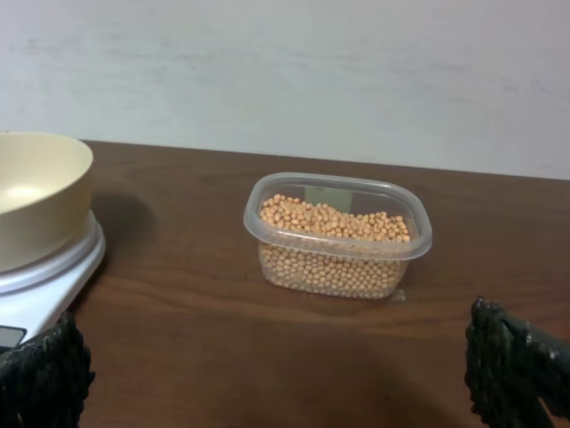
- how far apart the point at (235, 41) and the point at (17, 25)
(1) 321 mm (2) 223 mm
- 1
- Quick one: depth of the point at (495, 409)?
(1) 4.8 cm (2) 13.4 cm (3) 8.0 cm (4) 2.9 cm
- 3
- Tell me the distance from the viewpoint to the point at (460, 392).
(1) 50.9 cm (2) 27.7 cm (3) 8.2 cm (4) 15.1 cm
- 2
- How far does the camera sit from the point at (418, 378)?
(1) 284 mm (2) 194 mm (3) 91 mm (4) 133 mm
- 1
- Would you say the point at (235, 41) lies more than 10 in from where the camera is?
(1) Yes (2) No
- 1
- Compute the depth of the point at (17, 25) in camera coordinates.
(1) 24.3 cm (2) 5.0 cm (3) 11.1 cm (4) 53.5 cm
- 4
